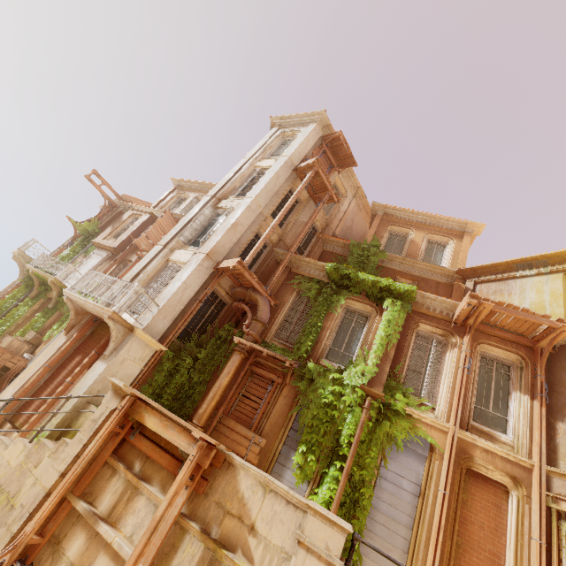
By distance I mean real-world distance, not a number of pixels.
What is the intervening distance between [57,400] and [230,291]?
6884 mm

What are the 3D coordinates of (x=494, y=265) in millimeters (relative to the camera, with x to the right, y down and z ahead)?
(9928, -808, 13266)

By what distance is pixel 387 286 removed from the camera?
11.7 m

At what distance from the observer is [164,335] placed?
10.4 meters

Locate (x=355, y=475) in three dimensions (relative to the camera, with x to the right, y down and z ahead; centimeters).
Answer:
(210, 561, 825)

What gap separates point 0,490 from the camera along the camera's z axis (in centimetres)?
501

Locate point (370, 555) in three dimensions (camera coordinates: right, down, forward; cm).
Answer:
(235, 735, 762)

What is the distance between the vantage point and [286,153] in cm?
1577

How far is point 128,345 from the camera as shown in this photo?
9.35 metres

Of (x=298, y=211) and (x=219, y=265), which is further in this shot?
(x=298, y=211)

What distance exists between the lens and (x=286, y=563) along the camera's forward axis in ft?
12.5

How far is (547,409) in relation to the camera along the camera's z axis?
895 cm

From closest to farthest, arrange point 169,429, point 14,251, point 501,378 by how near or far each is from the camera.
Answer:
point 169,429, point 501,378, point 14,251

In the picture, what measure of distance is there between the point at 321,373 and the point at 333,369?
0.65 meters

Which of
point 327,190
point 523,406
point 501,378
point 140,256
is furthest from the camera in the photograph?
point 140,256

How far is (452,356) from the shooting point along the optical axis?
10.4 m

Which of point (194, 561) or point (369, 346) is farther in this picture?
point (369, 346)

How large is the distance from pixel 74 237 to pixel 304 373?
854 inches

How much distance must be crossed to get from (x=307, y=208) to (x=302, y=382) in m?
10.2

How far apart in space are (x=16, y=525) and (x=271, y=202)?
43.8 ft

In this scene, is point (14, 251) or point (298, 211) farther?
point (14, 251)

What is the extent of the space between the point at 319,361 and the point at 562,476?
733 cm

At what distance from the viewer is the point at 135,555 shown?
3.74 metres
